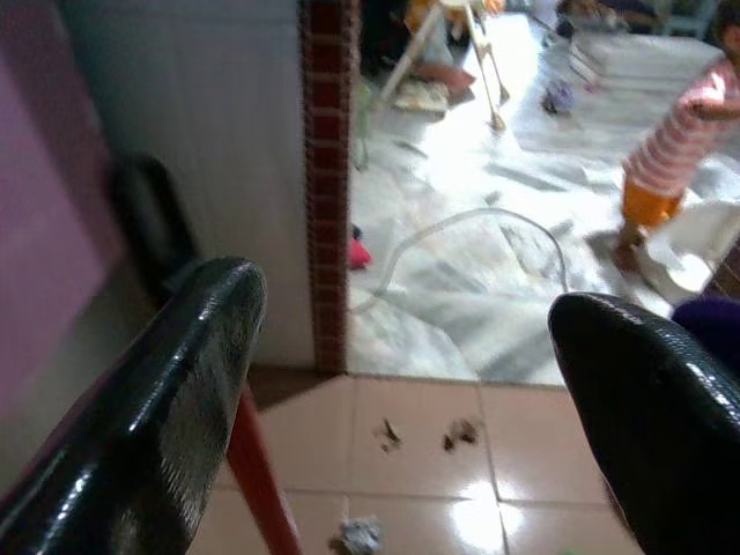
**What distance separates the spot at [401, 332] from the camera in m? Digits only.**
1.245

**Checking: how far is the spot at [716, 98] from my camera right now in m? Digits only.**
1.178

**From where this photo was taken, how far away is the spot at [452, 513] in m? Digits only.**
0.892

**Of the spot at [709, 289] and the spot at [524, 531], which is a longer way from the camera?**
spot at [709, 289]

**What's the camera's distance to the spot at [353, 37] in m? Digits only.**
0.663

